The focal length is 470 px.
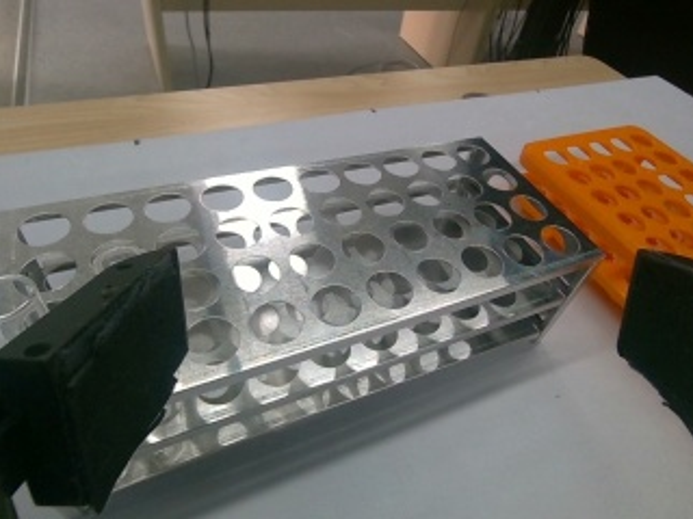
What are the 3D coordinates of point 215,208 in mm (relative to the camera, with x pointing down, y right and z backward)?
(-23, -59, -213)

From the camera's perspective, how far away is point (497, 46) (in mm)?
1781

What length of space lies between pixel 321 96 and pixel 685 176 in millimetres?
318

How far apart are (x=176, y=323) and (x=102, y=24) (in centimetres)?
238.0

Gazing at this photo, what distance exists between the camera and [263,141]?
1.209 feet

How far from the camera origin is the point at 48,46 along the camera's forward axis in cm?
181.6

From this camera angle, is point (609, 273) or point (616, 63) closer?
point (609, 273)

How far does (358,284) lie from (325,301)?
0.049ft

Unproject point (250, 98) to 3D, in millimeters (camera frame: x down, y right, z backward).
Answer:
(-154, -92, -448)

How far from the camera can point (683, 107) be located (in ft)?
1.688

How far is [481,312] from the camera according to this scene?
224 millimetres

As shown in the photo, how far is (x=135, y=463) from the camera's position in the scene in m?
0.186

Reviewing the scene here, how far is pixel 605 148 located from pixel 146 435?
363 mm

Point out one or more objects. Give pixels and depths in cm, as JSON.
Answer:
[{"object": "orange rack", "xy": [642, 184], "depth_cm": 31.5}, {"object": "metal rack", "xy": [328, 269], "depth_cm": 18.9}]

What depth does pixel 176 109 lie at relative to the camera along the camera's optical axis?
42.0cm

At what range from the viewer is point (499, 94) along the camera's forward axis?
1.714 ft

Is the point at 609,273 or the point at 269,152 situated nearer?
the point at 609,273
